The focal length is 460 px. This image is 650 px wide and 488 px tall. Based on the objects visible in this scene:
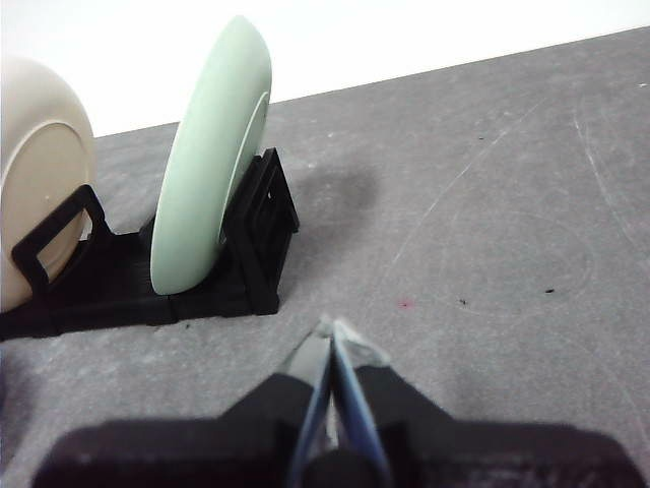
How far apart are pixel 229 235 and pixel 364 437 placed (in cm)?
22.3

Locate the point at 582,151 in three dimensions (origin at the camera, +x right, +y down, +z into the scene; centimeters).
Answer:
(22.7, -8.3, 41.9)

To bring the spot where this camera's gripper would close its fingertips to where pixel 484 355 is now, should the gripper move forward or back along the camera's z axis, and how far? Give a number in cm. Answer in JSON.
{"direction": "forward", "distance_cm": 12.6}

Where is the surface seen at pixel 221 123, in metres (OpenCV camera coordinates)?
(-0.060, -0.065, 0.249)

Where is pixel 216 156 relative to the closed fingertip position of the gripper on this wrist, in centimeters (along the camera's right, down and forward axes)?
(-6.3, -7.3, 11.5)

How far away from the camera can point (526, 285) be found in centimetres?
29.7

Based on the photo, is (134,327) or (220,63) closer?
(220,63)

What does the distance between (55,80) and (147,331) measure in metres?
0.204

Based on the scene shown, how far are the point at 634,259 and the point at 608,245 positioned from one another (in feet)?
0.064

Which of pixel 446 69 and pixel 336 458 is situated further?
pixel 446 69

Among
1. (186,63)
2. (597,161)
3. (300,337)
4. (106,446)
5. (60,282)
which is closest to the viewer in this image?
(106,446)

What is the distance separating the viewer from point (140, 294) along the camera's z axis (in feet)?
1.232

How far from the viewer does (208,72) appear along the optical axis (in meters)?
0.246

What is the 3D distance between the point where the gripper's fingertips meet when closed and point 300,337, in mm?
175

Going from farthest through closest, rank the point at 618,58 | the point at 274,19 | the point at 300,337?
the point at 274,19, the point at 618,58, the point at 300,337

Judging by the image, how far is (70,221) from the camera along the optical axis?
0.384 m

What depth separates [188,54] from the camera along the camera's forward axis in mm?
740

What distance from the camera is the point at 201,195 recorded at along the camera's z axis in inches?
9.76

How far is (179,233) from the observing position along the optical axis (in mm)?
250

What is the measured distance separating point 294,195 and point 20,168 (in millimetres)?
235

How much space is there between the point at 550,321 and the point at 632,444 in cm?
7.9

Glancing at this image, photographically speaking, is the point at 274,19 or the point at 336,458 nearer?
the point at 336,458

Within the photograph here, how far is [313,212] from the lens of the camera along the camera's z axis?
43.6cm

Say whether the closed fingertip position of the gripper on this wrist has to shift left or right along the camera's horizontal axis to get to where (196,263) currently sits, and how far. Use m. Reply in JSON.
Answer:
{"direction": "left", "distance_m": 0.084}

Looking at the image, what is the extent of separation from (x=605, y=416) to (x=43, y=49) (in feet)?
2.930

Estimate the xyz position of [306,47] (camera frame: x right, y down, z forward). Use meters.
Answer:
(-0.042, -0.307, 0.722)

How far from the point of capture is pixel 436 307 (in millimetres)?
298
